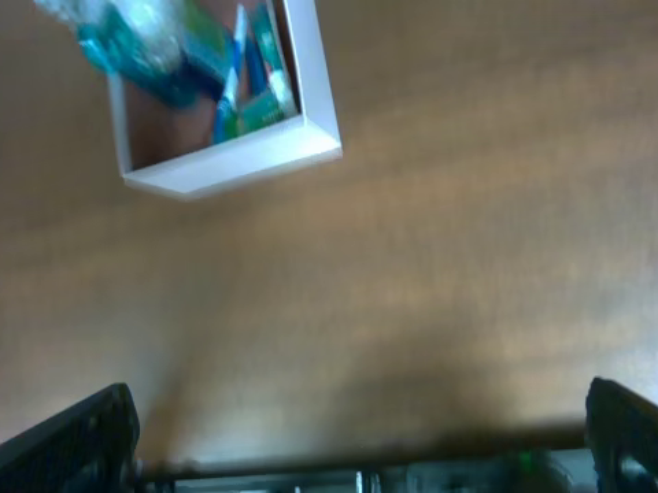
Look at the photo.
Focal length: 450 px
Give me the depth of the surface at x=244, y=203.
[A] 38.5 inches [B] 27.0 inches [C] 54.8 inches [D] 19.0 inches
[D] 19.0 inches
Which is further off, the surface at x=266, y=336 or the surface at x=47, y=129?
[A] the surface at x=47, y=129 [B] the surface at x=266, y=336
[A] the surface at x=47, y=129
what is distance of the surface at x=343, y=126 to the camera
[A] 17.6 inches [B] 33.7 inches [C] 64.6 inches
[A] 17.6 inches
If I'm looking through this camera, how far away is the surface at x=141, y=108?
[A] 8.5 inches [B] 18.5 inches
[B] 18.5 inches
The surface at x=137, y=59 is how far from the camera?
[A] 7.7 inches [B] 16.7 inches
[B] 16.7 inches
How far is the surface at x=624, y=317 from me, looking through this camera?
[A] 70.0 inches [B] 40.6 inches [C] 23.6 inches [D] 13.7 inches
[D] 13.7 inches
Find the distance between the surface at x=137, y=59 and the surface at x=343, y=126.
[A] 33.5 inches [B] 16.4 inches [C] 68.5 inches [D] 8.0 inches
[D] 8.0 inches
